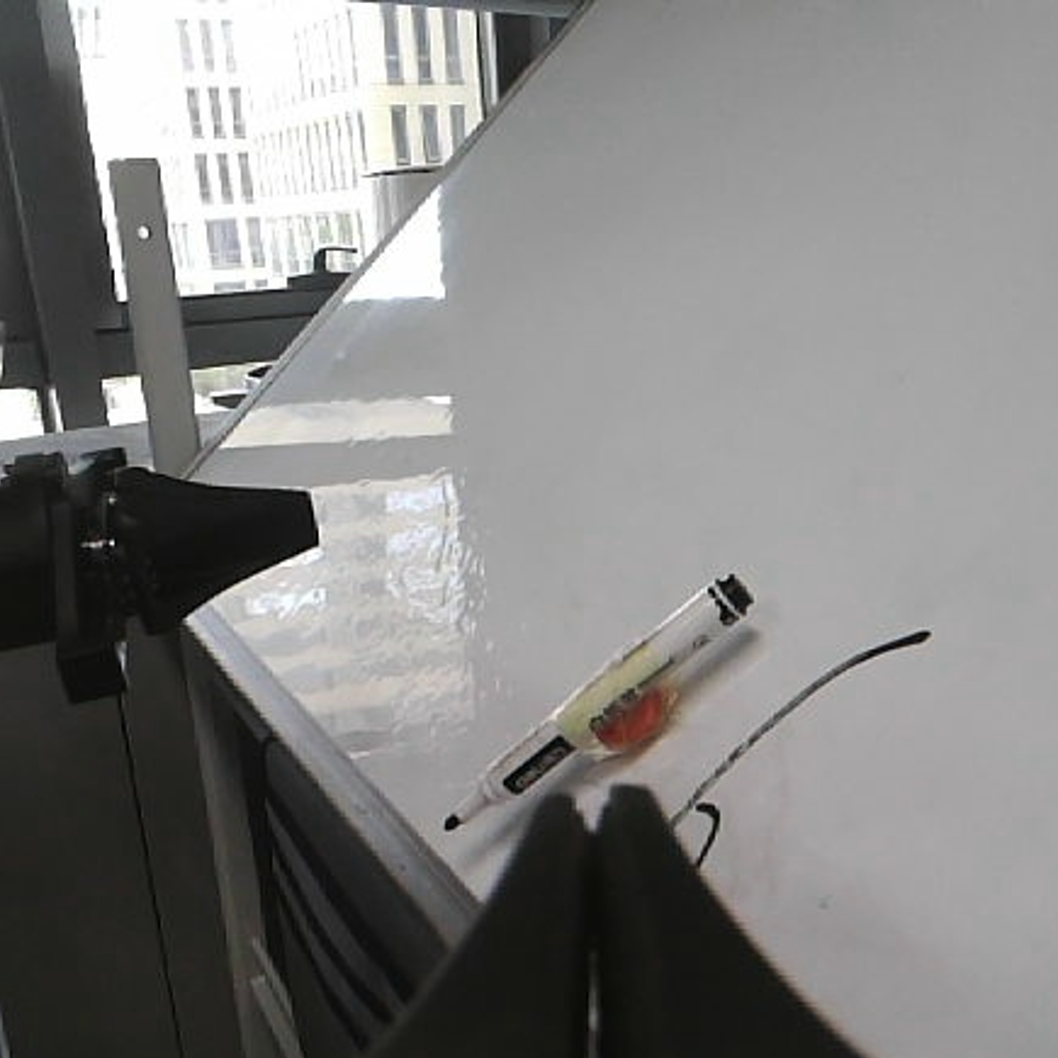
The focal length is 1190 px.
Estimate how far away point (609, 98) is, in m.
0.837
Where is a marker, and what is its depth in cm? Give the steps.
Pixel: (618, 711)
Opposite edges: (580, 690), (629, 747)
Span in the image = √((629 - 580)² + (747 - 690)²) = 75 px
Real span ≈ 2.7 cm
Distance = focal length · real span / span in the image = 1190 · 2.7 / 75 = 42.8 cm
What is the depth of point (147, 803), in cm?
120.2
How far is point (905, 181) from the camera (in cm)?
53.3
